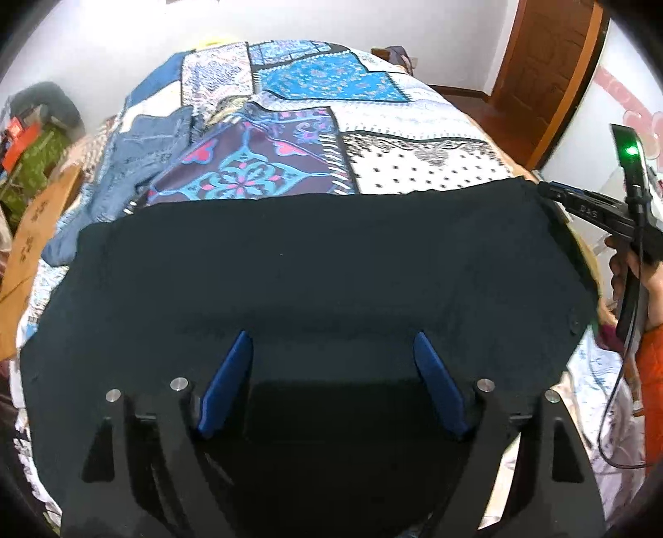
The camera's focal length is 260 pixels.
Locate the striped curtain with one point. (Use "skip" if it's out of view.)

skip

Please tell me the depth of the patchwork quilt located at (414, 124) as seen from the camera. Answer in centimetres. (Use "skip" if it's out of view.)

Roughly 29.8 cm

